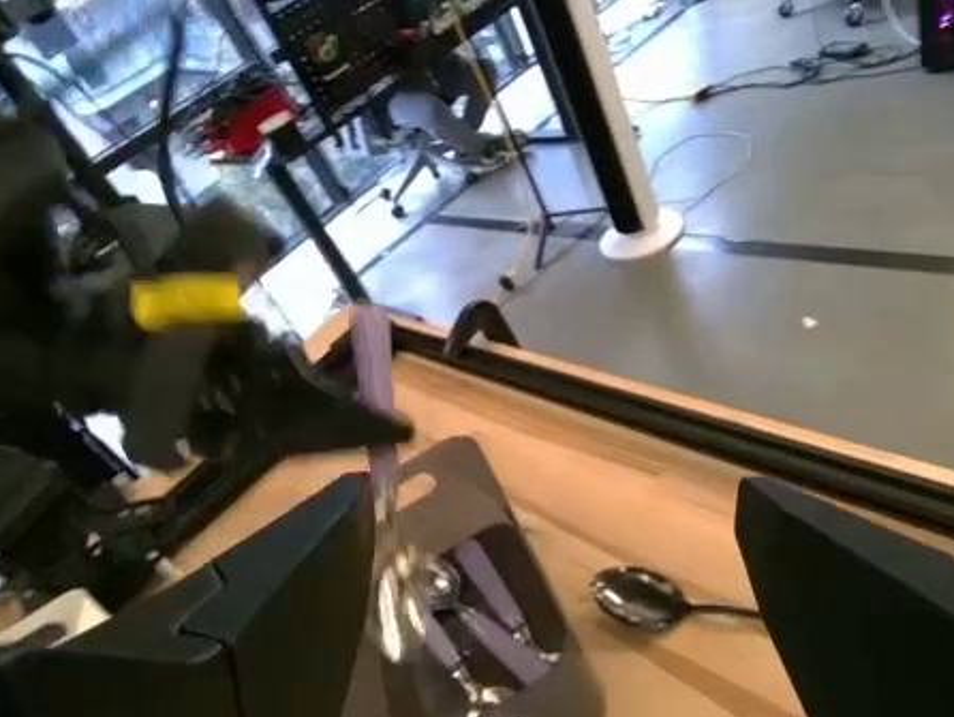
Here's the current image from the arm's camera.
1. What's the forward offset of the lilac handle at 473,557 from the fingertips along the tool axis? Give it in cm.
29.5 cm
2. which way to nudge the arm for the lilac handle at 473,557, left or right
left
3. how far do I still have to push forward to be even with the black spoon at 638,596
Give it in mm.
235 mm
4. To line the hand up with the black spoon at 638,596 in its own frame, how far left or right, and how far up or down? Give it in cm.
right: 6.5 cm / down: 20.0 cm
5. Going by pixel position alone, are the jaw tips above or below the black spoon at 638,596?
above
